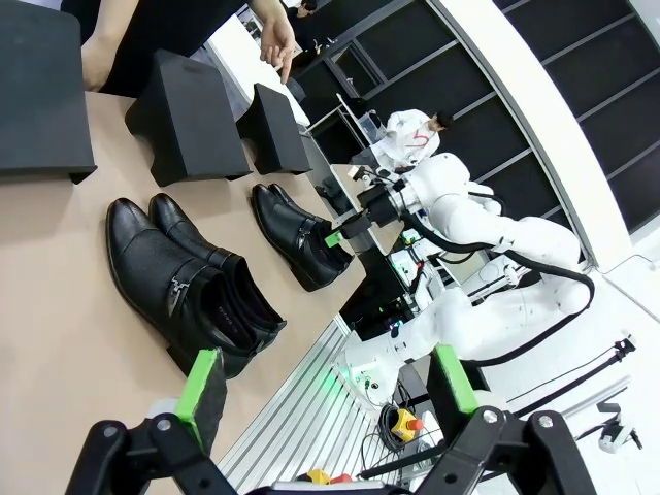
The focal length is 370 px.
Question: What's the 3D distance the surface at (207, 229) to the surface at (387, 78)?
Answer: The distance separating the surface at (207, 229) and the surface at (387, 78) is roughly 415.0 centimetres.

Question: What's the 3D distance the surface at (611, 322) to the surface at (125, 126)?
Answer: The distance separating the surface at (611, 322) and the surface at (125, 126) is roughly 345.1 centimetres.

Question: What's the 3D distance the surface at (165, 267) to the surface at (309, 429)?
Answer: The distance separating the surface at (165, 267) and the surface at (309, 429) is roughly 55.3 centimetres.

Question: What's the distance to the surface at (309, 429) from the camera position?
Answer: The range from the camera to the surface at (309, 429) is 78.4 centimetres.

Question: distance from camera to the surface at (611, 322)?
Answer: The distance from the camera to the surface at (611, 322) comes out to 249.8 centimetres.

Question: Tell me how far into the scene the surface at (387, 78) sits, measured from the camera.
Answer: In camera coordinates, the surface at (387, 78) has a depth of 412.4 centimetres.

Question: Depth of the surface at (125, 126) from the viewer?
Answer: In camera coordinates, the surface at (125, 126) has a depth of 55.8 centimetres.

